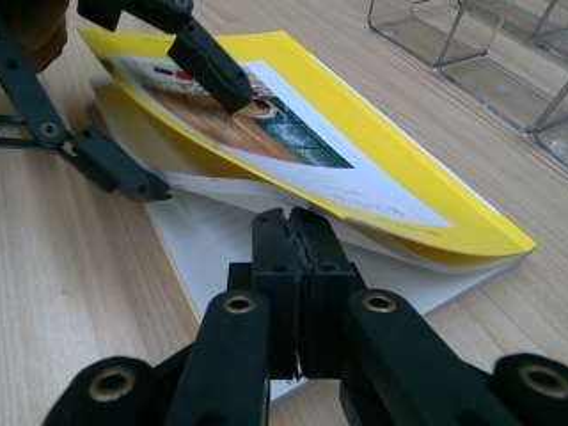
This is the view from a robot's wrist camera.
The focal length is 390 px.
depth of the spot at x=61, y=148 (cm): 13.5
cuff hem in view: N
